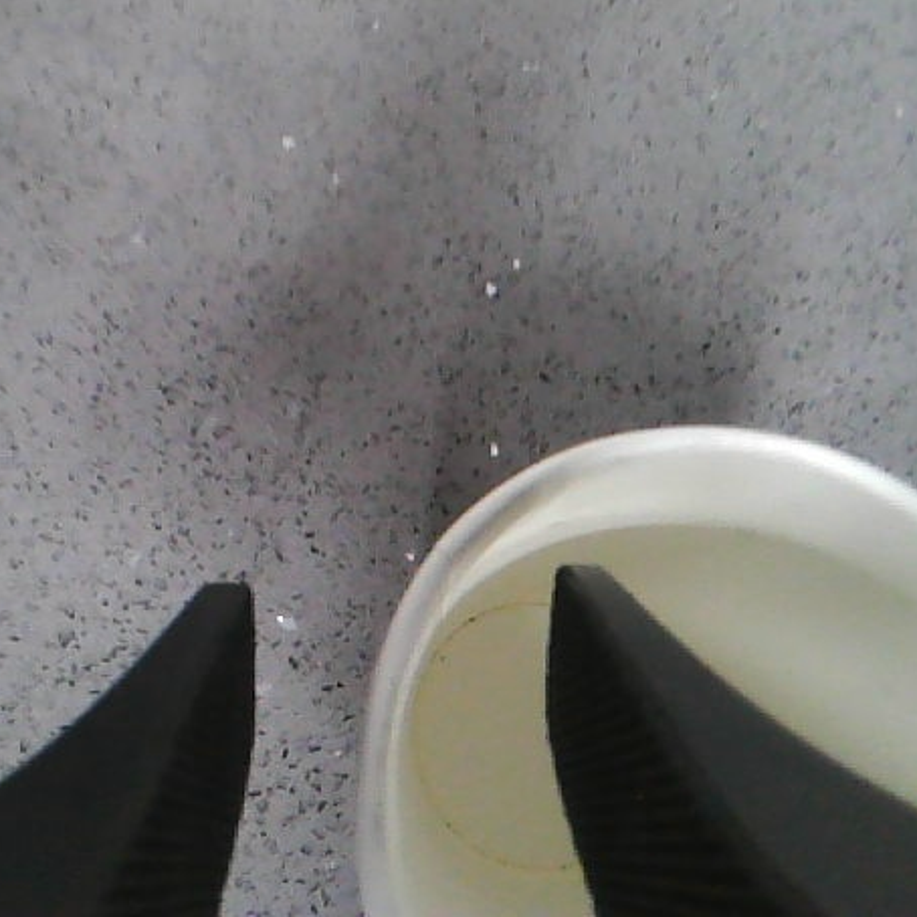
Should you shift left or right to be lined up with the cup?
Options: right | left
right
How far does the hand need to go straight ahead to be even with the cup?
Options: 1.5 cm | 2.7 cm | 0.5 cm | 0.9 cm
2.7 cm
